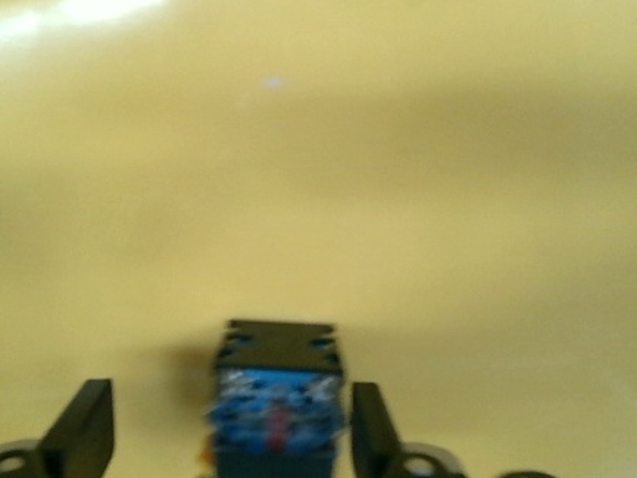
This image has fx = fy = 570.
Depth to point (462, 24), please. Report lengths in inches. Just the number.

5.9

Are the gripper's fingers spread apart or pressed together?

Spread apart

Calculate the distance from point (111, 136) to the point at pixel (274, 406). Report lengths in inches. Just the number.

3.4

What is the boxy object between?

It is between the two dark gripper fingers.

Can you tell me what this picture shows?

A blurry close-up of a small black and blue boxy object between two dark gripper fingers, over a plain yellowish surface.

